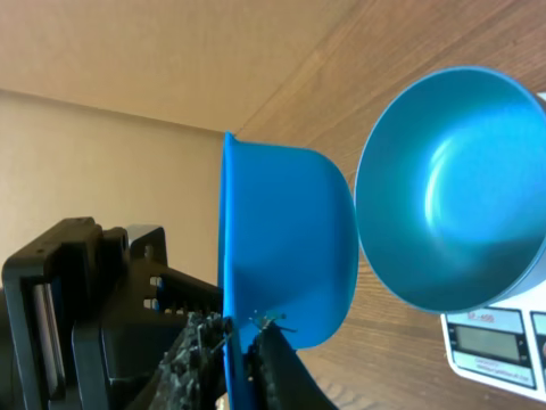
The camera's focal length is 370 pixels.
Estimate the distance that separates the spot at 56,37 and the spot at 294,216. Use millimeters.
Roughly 671 mm
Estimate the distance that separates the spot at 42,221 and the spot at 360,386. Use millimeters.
Roughly 697 mm
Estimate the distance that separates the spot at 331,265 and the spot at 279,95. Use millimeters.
Roughly 679 mm
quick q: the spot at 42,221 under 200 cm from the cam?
Yes
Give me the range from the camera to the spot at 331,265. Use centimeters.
Roughly 11.7 cm
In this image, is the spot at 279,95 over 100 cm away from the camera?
No
